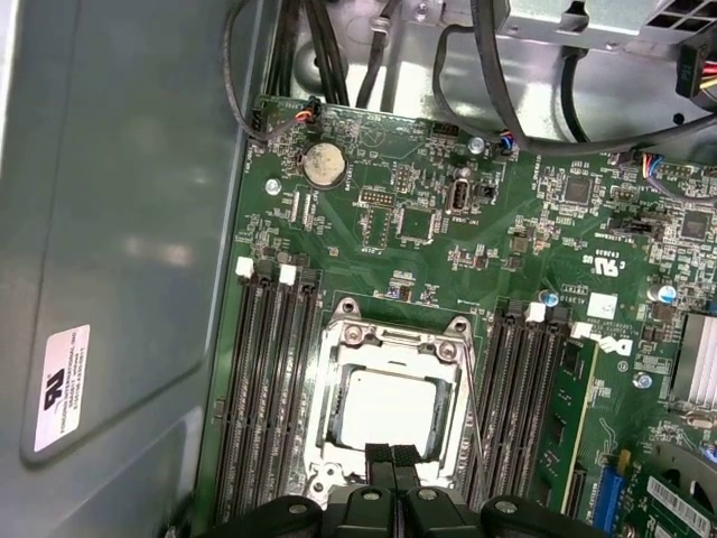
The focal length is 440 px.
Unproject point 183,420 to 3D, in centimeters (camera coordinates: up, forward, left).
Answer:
(-7.0, 21.1, 8.4)

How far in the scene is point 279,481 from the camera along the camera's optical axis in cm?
22.5

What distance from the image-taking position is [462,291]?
21.7 centimetres

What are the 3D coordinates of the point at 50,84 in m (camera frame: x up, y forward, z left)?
(0.040, 0.092, 0.065)

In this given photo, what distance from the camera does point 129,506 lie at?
170 mm

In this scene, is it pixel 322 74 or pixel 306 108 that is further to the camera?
pixel 322 74

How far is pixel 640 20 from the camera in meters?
0.129

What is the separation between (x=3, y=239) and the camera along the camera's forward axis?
0.086 metres

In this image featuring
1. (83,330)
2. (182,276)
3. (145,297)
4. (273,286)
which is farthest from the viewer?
(273,286)

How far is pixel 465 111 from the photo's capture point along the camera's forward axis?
0.225 meters

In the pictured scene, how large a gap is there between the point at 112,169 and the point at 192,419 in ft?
0.471

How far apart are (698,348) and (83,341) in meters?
0.248

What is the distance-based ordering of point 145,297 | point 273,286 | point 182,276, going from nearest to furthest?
point 145,297, point 182,276, point 273,286

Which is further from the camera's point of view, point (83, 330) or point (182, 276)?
point (182, 276)

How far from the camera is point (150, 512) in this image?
19.2 centimetres

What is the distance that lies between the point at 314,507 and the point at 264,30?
0.701ft

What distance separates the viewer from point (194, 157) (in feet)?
0.555

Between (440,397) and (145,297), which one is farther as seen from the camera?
(440,397)

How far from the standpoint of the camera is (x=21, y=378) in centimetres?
9.9

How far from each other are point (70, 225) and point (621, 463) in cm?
24.5

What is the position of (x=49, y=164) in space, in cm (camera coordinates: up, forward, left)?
(2.4, 9.6, 6.8)

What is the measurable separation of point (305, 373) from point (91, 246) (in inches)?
5.00

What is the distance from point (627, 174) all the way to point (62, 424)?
0.245 m
